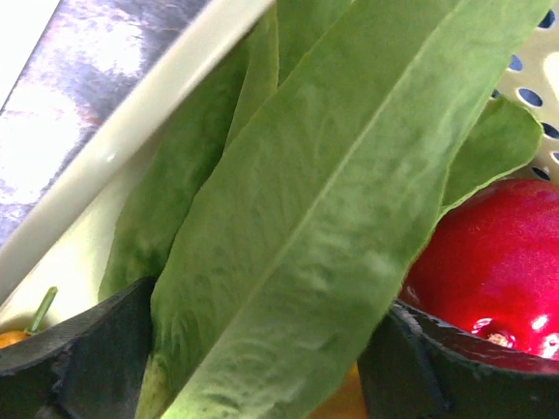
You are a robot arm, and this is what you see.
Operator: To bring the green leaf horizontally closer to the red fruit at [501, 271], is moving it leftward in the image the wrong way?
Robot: Yes
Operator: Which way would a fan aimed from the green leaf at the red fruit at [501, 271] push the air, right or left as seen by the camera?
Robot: Right
